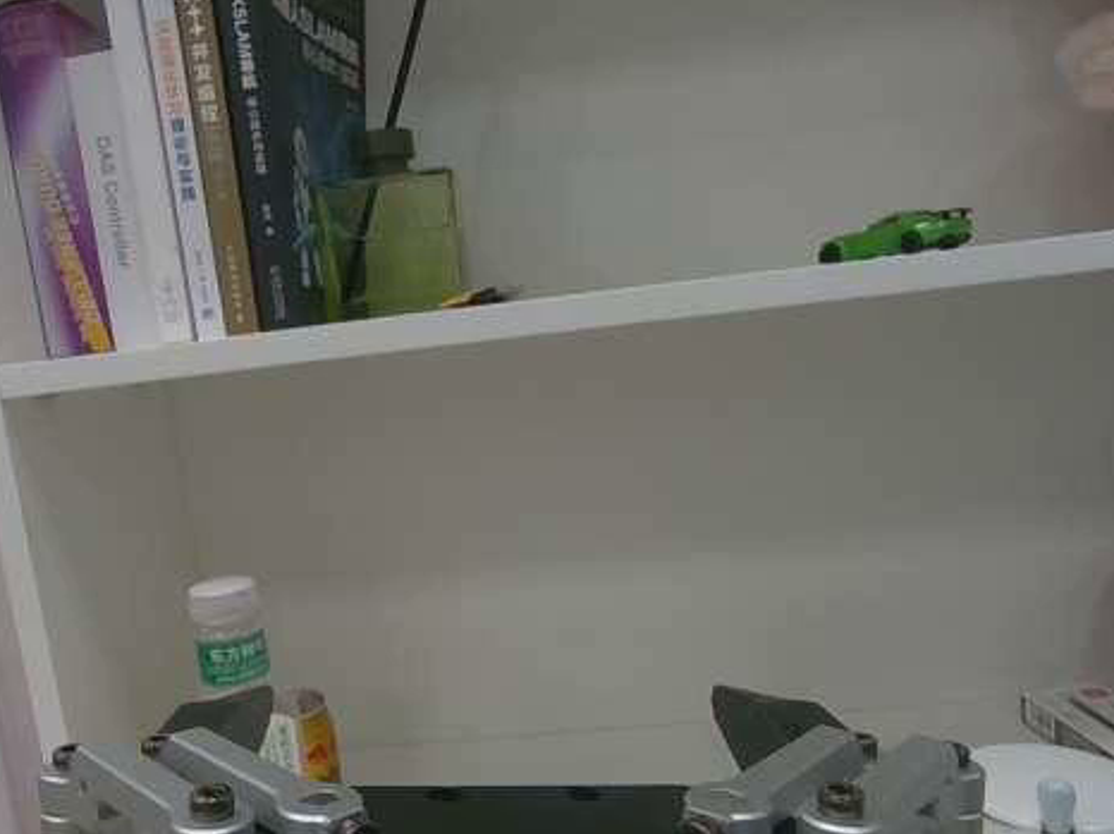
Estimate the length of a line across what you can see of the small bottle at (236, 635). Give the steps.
Actual size: about 4.0 cm
Edges: (195, 641), (264, 631)
Size in the image = sqrt((264 - 195)^2 + (641 - 631)^2) = 70 px
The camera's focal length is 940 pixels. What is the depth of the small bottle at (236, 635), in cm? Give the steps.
Distance from the camera = focal length * actual size / size in the image = 940 * 4.0 / 70 = 53.7 cm
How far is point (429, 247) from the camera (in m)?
0.591
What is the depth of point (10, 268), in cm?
53.9
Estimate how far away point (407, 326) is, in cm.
48.6
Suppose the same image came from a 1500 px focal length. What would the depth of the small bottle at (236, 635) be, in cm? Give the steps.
Distance from the camera = focal length * actual size / size in the image = 1500 * 4.0 / 70 = 85.7 cm
